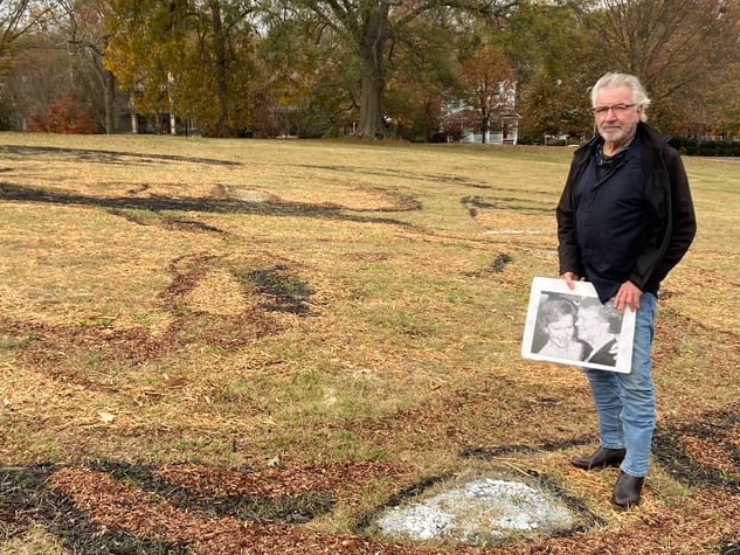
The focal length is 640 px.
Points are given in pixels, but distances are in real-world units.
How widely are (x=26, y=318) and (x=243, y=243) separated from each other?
314 centimetres

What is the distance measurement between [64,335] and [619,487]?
11.7 ft

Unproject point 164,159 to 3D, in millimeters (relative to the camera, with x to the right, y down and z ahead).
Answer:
(-5253, -3010, 16071)

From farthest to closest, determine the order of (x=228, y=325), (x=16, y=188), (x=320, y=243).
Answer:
1. (x=16, y=188)
2. (x=320, y=243)
3. (x=228, y=325)

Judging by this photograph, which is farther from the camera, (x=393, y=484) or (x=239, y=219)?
(x=239, y=219)

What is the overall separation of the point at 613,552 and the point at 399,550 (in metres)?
0.85

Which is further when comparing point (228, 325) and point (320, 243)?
point (320, 243)

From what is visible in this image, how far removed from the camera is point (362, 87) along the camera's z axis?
3093 cm

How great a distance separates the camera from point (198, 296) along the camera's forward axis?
17.7 feet

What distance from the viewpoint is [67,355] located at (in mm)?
4022

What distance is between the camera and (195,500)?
2698 mm

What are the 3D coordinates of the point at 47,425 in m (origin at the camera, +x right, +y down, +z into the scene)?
(-1.66, 0.76, 3.19)

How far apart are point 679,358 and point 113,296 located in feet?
14.6

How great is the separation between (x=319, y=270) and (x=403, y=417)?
3043 mm

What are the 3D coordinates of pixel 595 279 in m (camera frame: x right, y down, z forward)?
(0.95, 0.01, 2.73)

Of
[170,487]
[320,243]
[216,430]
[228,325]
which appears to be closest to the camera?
[170,487]

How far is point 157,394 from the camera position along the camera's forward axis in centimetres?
362

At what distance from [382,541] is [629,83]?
6.71 ft

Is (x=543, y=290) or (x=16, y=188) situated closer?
(x=543, y=290)

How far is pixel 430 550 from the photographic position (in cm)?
248

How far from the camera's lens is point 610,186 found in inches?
103

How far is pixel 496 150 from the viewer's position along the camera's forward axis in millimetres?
31685

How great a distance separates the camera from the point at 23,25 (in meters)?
27.9
